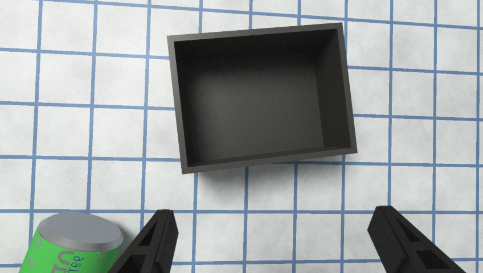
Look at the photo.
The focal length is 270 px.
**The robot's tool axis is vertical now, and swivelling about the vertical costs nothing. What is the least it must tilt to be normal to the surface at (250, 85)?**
0 degrees

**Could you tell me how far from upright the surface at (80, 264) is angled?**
59 degrees

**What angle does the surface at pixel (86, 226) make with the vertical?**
0 degrees

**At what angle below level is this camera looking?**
85 degrees

